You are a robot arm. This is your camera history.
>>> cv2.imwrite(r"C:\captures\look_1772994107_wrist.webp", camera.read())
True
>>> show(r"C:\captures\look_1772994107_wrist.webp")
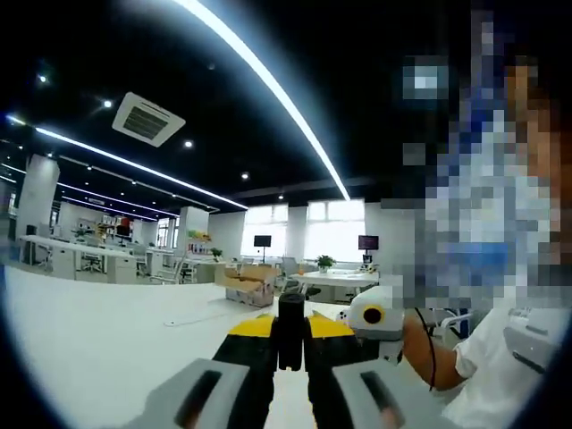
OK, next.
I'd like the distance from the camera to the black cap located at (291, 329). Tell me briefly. Close to 10.0cm.
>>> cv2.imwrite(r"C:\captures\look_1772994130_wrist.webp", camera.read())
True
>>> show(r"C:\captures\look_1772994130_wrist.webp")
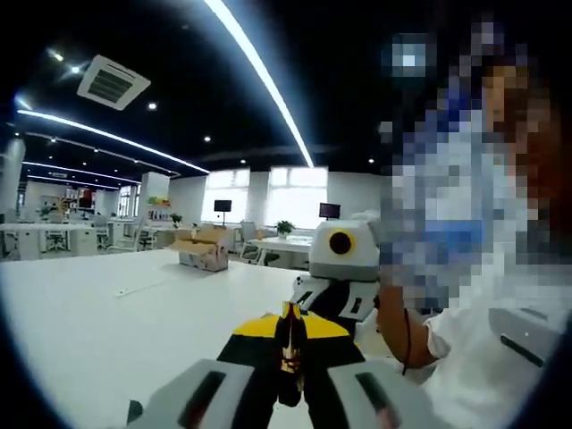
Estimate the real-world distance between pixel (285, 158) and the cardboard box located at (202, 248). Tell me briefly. Roughly 436.4cm in a straight line.
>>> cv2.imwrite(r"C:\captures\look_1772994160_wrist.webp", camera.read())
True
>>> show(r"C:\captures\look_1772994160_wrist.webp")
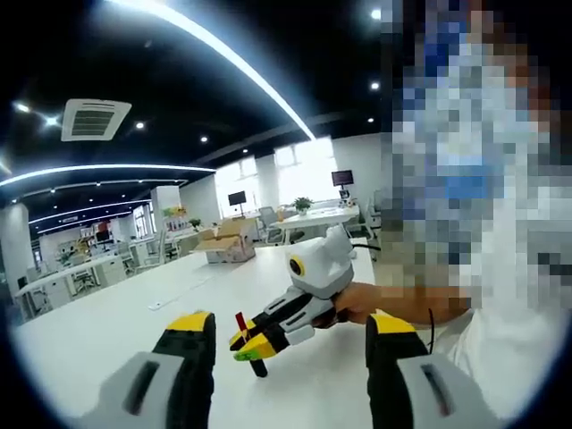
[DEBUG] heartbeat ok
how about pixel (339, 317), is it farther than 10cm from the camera yes
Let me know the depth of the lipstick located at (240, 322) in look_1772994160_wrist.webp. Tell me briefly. I'd estimate 19.3cm.
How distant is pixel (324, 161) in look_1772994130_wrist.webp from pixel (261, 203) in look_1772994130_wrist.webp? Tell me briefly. Straight line: 200.6cm.
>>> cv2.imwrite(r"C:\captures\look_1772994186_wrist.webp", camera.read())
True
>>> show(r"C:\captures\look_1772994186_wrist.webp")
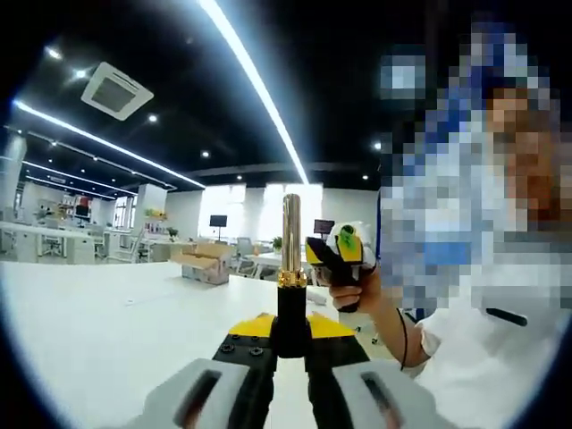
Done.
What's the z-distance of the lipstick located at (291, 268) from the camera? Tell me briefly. It's roughly 9.7cm from the lens.
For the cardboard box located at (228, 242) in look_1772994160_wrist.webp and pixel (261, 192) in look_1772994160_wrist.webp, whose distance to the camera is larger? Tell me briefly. Pixel (261, 192) in look_1772994160_wrist.webp is further.
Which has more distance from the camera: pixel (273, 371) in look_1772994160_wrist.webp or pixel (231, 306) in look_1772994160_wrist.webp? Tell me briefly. I'd go with pixel (231, 306) in look_1772994160_wrist.webp.
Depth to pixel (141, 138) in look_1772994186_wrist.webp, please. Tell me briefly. Close to 262.4cm.
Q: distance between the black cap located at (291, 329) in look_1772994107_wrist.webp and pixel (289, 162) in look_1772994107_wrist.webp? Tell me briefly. I get 379.3cm.
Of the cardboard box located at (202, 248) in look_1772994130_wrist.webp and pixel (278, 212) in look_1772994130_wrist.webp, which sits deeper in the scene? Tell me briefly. It would be pixel (278, 212) in look_1772994130_wrist.webp.
